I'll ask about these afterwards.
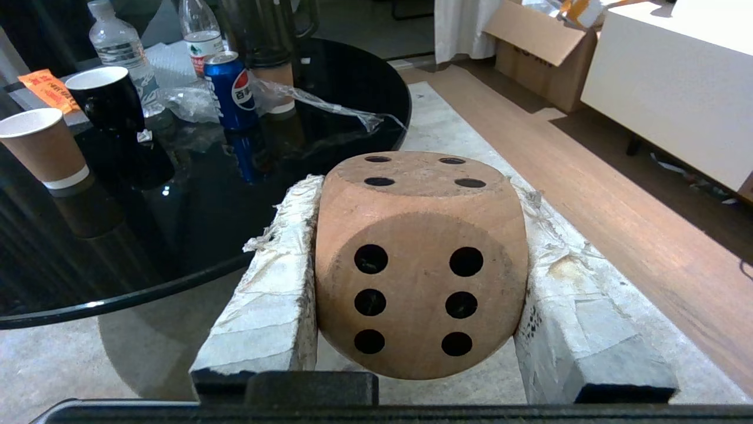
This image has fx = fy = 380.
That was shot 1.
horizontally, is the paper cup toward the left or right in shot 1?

left

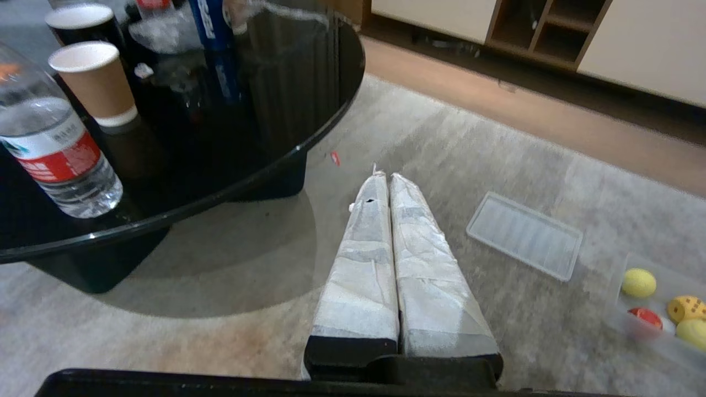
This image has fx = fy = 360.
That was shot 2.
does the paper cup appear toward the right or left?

left

